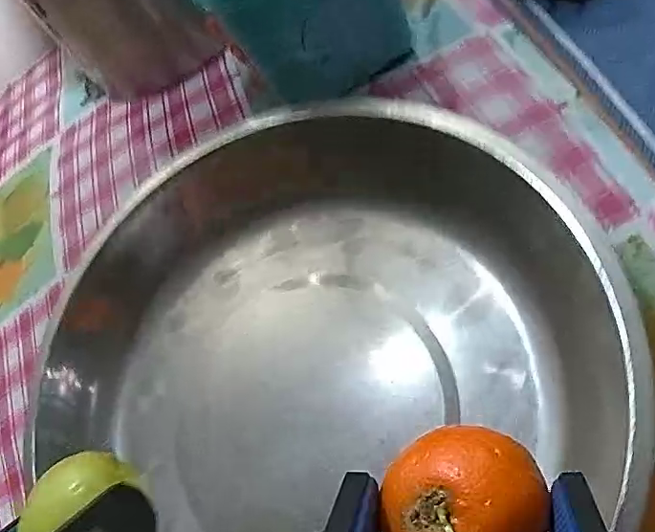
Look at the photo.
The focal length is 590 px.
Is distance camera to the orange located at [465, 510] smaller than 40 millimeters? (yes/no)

No.

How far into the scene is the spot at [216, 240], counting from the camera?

253 millimeters.

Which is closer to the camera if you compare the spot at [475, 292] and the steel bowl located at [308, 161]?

The spot at [475, 292].

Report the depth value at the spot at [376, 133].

218 millimeters.

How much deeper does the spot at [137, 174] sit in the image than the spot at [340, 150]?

75 millimeters.

